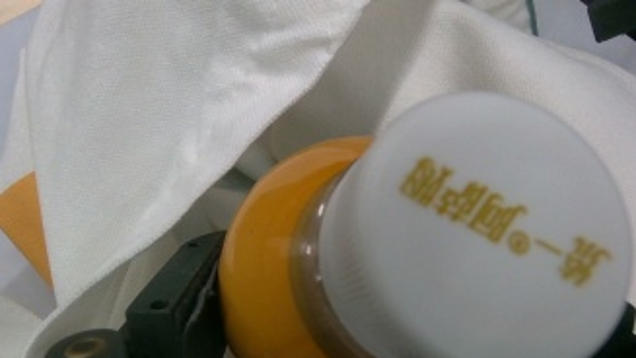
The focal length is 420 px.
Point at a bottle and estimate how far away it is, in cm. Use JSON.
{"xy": [426, 261], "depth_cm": 4.4}
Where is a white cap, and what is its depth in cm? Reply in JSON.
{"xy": [475, 234], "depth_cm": 4.4}
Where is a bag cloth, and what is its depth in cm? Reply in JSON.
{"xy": [174, 92], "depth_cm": 11.5}
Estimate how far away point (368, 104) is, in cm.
15.0
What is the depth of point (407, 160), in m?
0.045
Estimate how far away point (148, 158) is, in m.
0.118
